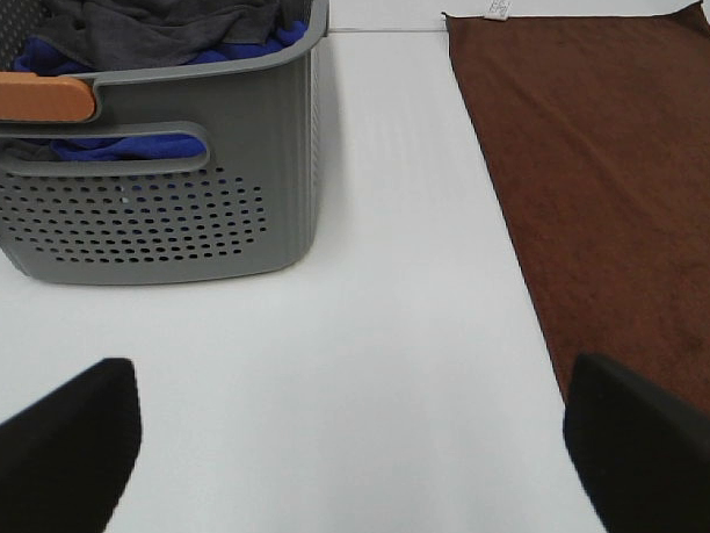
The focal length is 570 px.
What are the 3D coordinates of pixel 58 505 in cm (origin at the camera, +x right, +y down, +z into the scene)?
(-4.6, 3.7, 9.1)

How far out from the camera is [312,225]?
18.22 inches

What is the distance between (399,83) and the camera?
629 millimetres

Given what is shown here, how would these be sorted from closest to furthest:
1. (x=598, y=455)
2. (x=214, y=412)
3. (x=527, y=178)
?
1. (x=598, y=455)
2. (x=214, y=412)
3. (x=527, y=178)

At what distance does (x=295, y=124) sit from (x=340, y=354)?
0.545ft

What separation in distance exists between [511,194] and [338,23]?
0.342m

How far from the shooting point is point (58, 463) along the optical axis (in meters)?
0.091

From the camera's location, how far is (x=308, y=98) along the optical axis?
0.349 meters

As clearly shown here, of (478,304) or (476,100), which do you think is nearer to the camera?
(478,304)

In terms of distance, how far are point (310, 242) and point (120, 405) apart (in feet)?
1.184

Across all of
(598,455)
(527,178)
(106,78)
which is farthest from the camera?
(527,178)

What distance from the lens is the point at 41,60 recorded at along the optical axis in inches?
19.80

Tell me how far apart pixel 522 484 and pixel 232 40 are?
459 millimetres

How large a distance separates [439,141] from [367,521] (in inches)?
14.24

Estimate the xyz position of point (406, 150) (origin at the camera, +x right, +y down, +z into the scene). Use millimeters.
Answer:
(51, -114, 557)

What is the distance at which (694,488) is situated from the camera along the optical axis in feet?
0.271

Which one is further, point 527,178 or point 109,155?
point 527,178

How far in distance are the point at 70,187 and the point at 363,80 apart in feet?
1.211

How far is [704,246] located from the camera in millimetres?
481

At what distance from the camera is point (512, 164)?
54.9 centimetres

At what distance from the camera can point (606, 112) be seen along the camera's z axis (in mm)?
602

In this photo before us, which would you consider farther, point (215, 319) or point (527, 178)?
point (527, 178)

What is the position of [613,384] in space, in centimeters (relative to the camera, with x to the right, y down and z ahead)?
(4.6, 2.1, 10.4)
